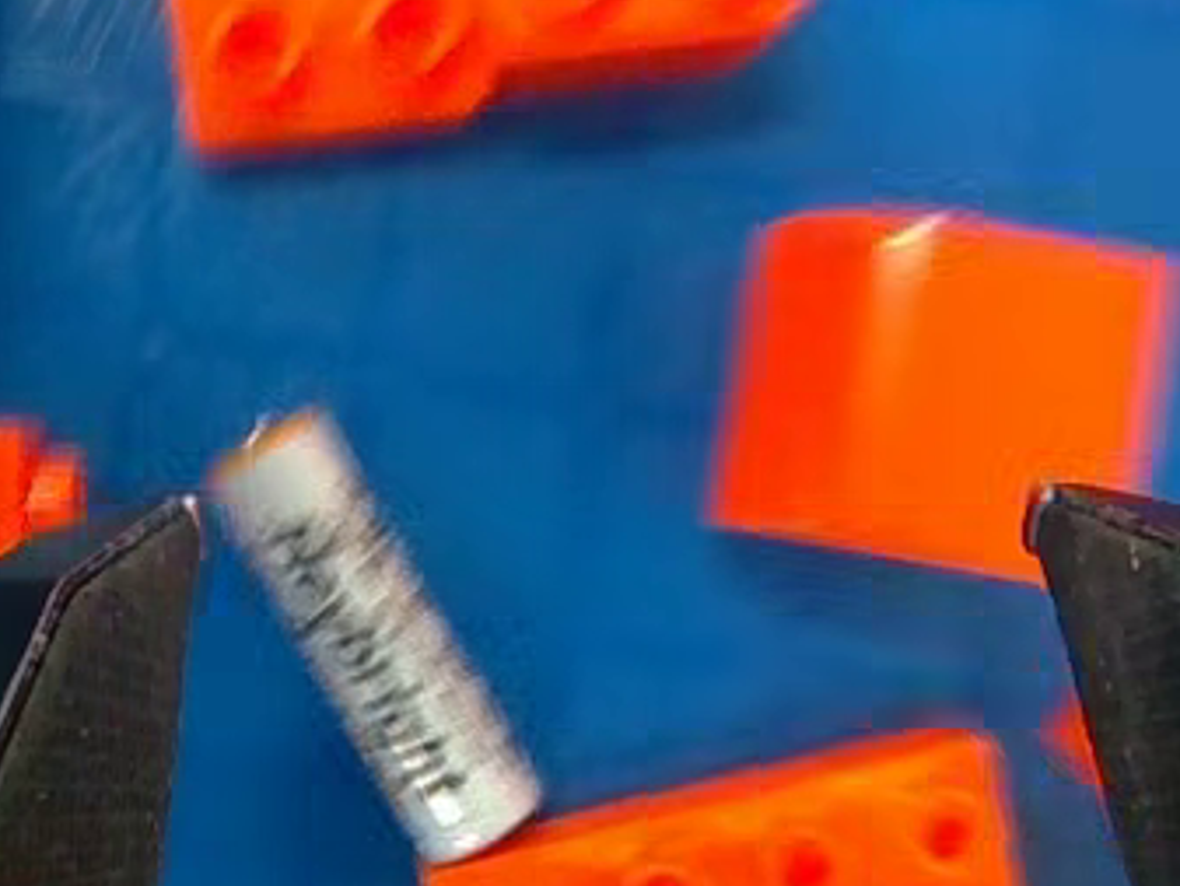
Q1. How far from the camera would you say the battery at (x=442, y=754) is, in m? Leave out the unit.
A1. 0.128

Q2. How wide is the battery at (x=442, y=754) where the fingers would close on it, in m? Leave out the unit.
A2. 0.013

